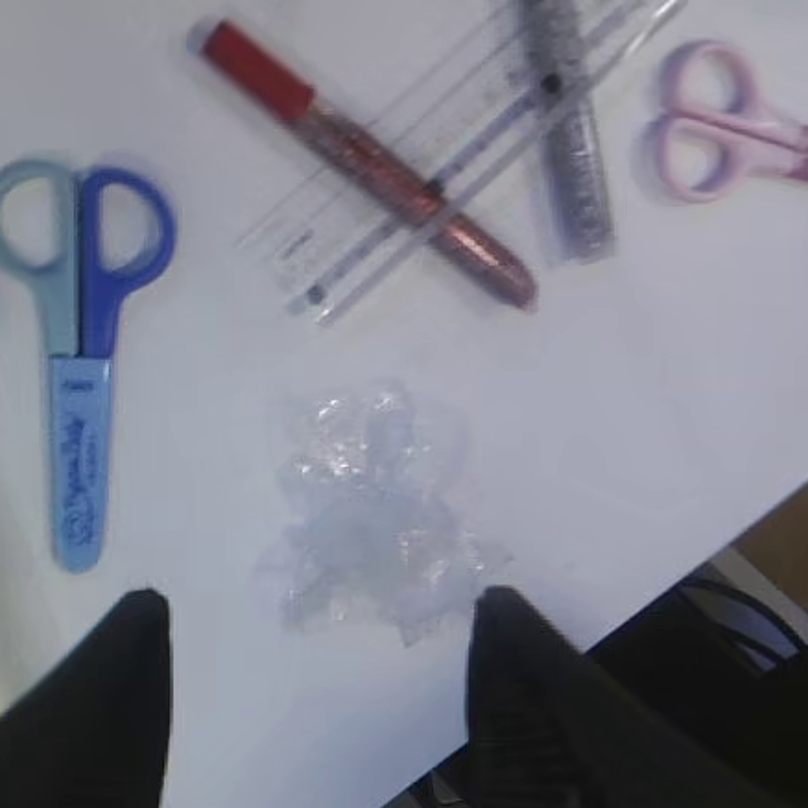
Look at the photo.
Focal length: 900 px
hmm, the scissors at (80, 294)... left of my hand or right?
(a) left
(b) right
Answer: (a) left
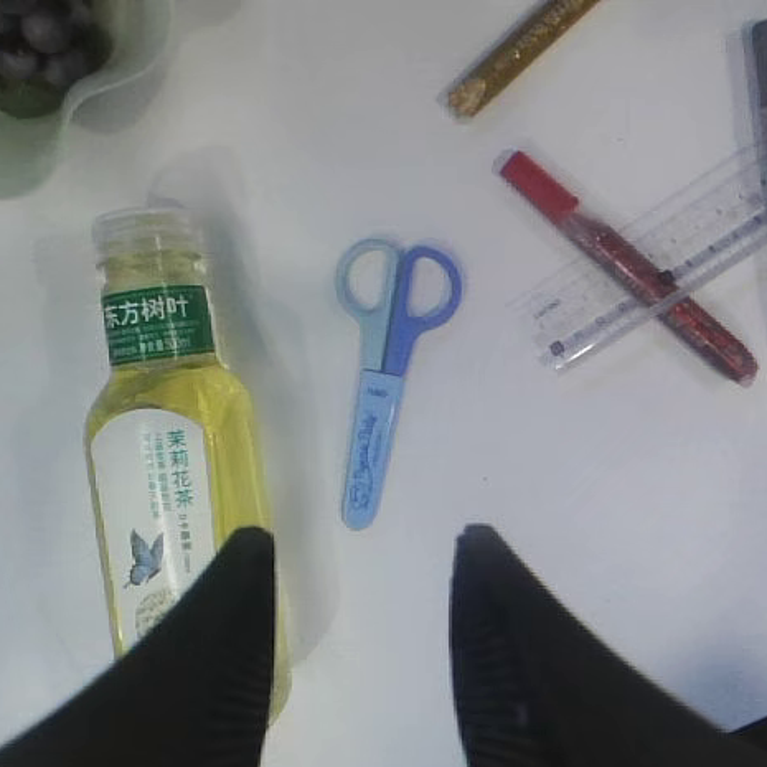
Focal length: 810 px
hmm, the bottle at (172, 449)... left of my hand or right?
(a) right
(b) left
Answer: (b) left
